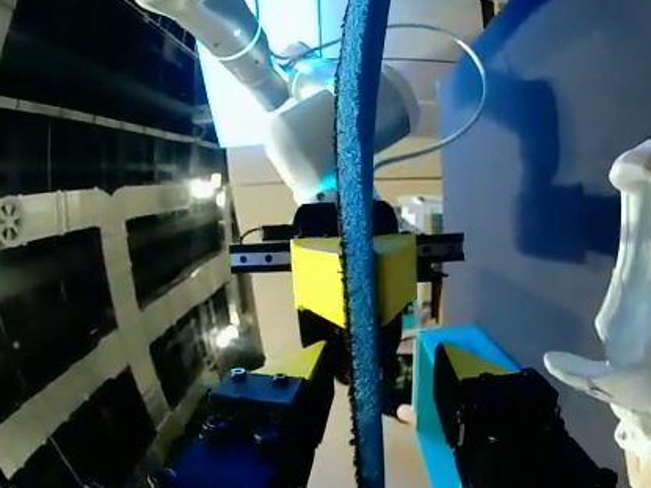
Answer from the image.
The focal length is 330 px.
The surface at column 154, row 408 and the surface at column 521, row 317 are 518 centimetres apart.
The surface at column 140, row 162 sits 411 centimetres from the camera.
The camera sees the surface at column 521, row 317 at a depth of 47 centimetres.
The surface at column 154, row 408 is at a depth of 404 centimetres.
